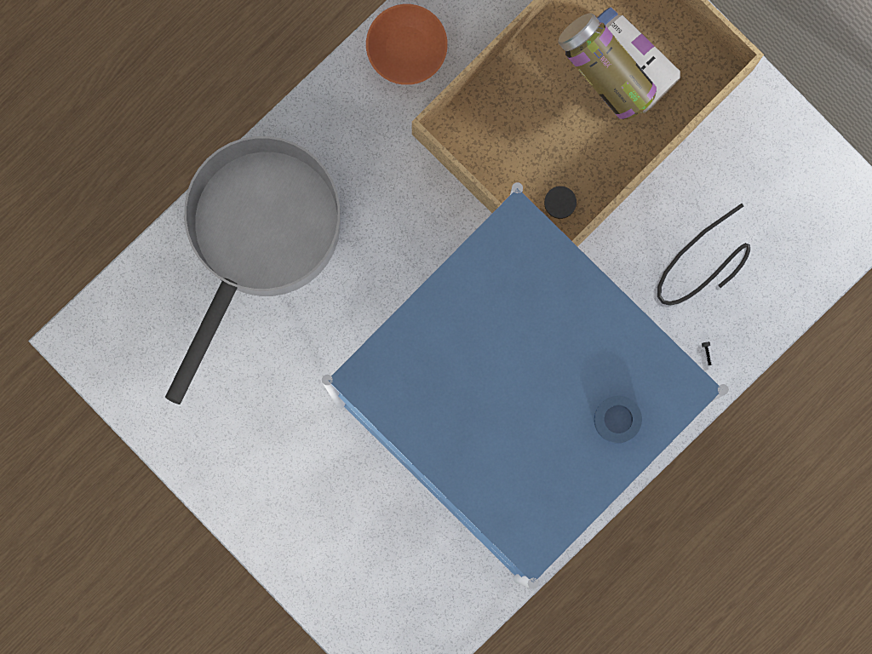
<question>Distance from the jar located at column 607, row 66 to the point at column 423, row 260, in cm? No need to be exact. Digits only.</question>
<answer>36</answer>
<question>Depth estimate for the point at column 778, row 134, please. Report lengths in cm. No need to be exact. Digits only.</question>
<answer>403</answer>
<question>Can you tell how far the jar located at column 607, row 66 is from the camera, in cm? No need to be exact. Digits only.</question>
<answer>388</answer>
<question>What is the distance between the bowl located at column 406, row 44 and the point at column 190, row 165, measured point to point, in cm? No need to be exact. Digits only.</question>
<answer>100</answer>
<question>How much depth separates the point at column 410, row 418 from the point at column 588, row 238, in cm? No need to be exact. Digits only.</question>
<answer>58</answer>
